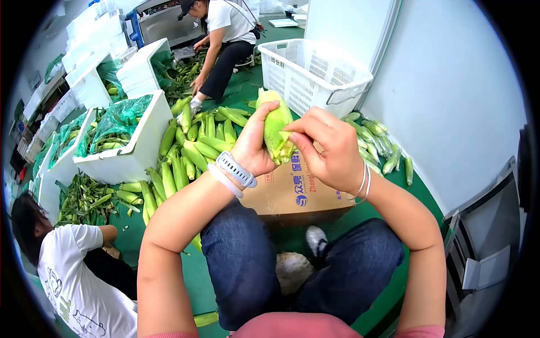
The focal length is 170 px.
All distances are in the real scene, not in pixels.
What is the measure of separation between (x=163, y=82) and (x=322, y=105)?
122.2cm

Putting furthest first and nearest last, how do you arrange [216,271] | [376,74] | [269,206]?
[376,74]
[269,206]
[216,271]

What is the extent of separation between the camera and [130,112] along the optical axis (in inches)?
25.04

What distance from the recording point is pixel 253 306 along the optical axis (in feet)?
0.858

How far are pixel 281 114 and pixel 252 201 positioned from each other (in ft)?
1.225

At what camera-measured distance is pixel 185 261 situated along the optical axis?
2.062ft

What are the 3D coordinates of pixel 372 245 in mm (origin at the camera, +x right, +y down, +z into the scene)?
(173, 125, 227)

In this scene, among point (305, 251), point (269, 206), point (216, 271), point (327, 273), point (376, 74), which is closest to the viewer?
point (216, 271)

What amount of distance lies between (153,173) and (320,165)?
76.4 centimetres

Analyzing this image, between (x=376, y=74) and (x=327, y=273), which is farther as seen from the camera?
(x=376, y=74)

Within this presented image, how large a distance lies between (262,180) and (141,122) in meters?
0.625

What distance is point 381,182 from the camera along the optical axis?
0.217 meters

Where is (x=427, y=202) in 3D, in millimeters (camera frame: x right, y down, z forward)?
(1144, 237, 827)

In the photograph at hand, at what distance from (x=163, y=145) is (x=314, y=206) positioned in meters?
0.786

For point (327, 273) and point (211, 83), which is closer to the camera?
point (327, 273)

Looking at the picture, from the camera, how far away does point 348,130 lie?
0.175 meters

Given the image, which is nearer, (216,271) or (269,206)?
(216,271)

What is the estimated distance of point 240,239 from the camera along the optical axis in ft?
0.786

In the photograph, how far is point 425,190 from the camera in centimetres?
81.0

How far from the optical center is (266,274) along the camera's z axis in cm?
27.8

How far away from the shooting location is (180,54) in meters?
1.100

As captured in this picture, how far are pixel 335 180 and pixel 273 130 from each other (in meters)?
0.101

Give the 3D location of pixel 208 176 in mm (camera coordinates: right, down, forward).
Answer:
(-83, 10, 230)
